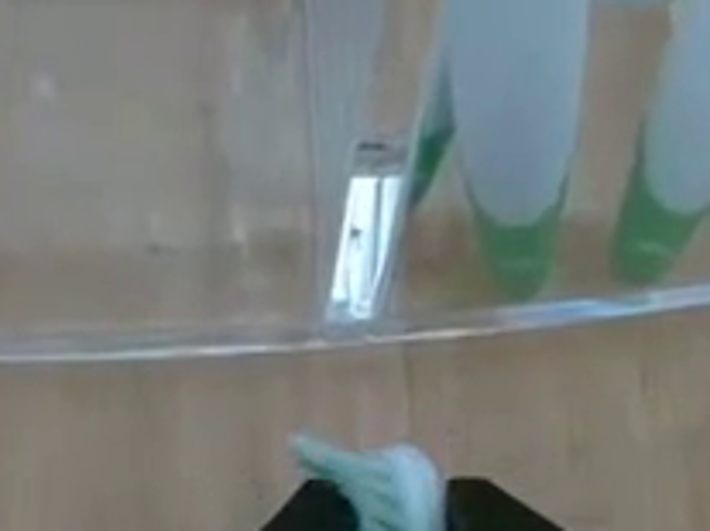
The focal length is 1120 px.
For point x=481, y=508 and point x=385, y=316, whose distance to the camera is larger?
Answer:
point x=385, y=316
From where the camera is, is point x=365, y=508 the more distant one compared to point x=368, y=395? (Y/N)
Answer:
N
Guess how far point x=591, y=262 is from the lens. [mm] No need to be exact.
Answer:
around 132 mm
